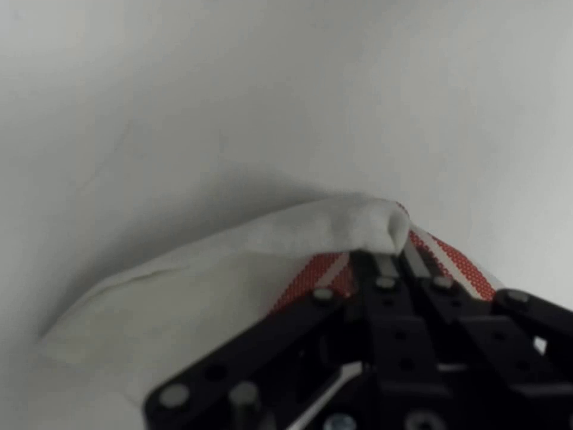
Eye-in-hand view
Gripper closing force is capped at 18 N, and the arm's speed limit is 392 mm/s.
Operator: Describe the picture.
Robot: A black robotic gripper pinches a white cloth with red stripes above a plain, pale surface.
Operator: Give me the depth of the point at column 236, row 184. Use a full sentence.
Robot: The camera's distance to the point at column 236, row 184 comes out to 188mm.
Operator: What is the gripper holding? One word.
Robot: Cloth
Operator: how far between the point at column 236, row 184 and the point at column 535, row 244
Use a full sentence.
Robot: distance from the point at column 236, row 184 to the point at column 535, row 244 is roughly 174mm
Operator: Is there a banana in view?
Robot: No, there's no banana.
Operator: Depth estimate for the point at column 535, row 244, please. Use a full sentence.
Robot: The distance from the camera to the point at column 535, row 244 is 243mm.
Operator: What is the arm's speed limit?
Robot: The arm's speed limit is 392 mm/s.
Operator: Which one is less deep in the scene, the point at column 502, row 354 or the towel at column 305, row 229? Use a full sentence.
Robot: Of the point at column 502, row 354 and the towel at column 305, row 229, the one in front from the camera's view is the point at column 502, row 354.
